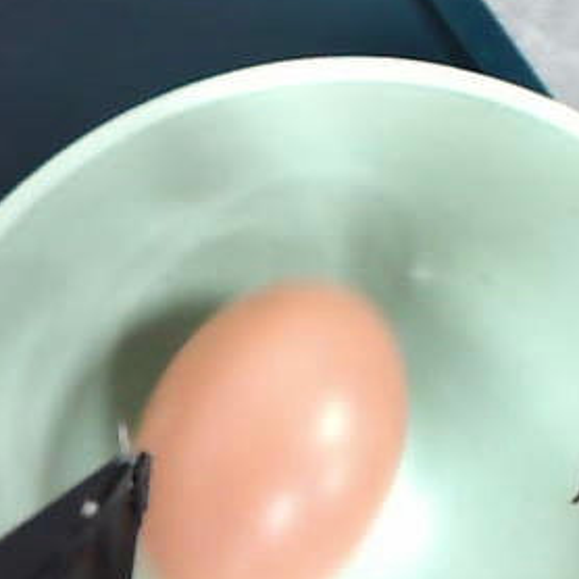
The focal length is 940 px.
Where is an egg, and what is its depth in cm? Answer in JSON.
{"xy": [273, 419], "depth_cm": 15.6}
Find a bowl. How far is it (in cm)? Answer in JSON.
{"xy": [569, 303], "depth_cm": 17.1}
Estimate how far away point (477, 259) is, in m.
0.18
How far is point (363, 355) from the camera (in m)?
0.17
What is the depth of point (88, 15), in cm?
19.6
